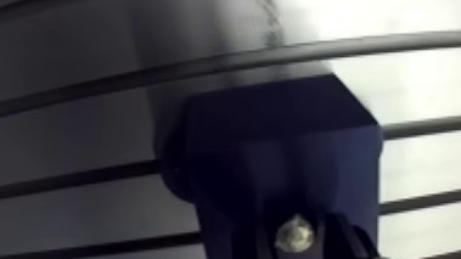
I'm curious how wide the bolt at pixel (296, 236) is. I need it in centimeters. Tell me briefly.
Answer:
The bolt at pixel (296, 236) is approximately 1.6 cm in width.
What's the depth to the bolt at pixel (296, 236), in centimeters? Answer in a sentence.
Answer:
Looking through the camera, the bolt at pixel (296, 236) is about 18.0 cm away.
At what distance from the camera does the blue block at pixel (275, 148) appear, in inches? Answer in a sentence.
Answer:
In camera coordinates, the blue block at pixel (275, 148) has a depth of 6.8 in.
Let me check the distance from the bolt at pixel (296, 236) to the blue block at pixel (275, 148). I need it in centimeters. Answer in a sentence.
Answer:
The real-world distance between the bolt at pixel (296, 236) and the blue block at pixel (275, 148) is approximately 3.5 cm.
